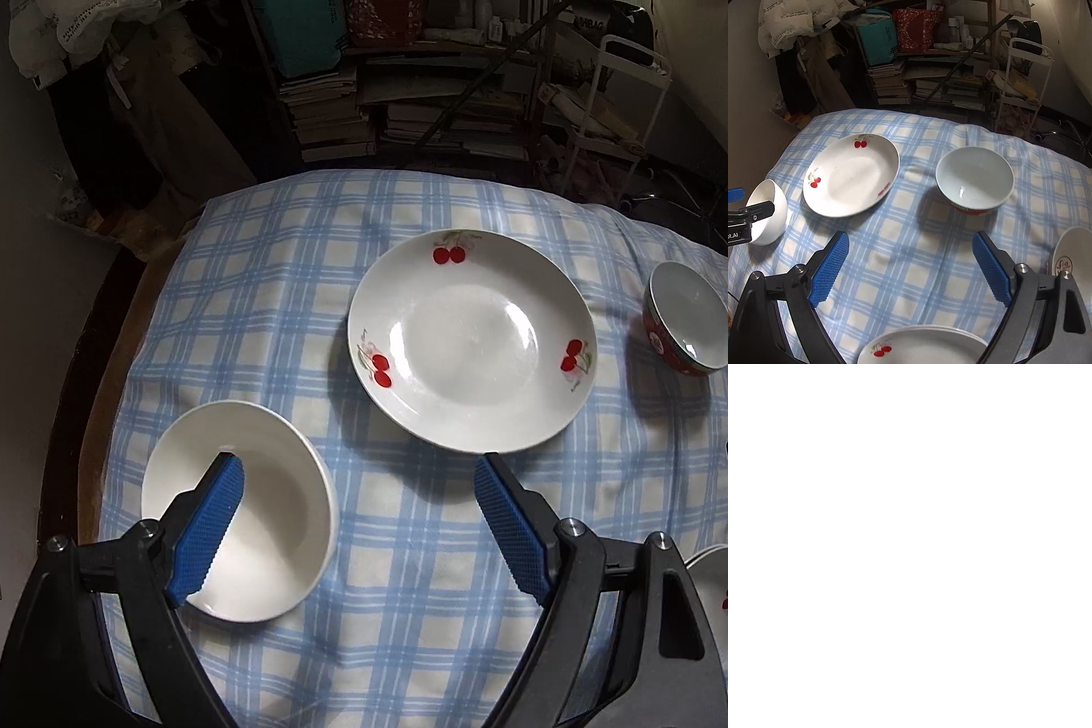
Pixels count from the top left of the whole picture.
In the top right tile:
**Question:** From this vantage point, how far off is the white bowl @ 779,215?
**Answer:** Roughly 23.5 centimeters from the viewpoint.

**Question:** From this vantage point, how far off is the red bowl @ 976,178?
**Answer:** Roughly 26.0 centimeters from the viewpoint.

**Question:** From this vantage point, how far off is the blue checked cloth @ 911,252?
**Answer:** Roughly 22.3 centimeters from the viewpoint.

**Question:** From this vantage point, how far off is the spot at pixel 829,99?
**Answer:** Roughly 89.8 centimeters from the viewpoint.

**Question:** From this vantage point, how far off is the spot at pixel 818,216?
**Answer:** Roughly 27.0 centimeters from the viewpoint.

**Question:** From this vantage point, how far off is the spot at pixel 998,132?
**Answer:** Roughly 79.7 centimeters from the viewpoint.

